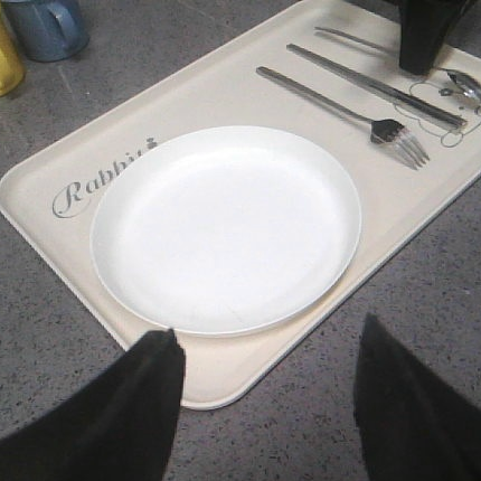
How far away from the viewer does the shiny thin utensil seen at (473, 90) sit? Its depth is about 45.6 cm.
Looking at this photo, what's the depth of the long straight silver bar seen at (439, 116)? It's about 44.9 cm away.
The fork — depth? About 42.9 cm from the camera.
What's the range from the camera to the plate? 38.8 cm from the camera.
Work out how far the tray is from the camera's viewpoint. Depth: 42.5 cm.
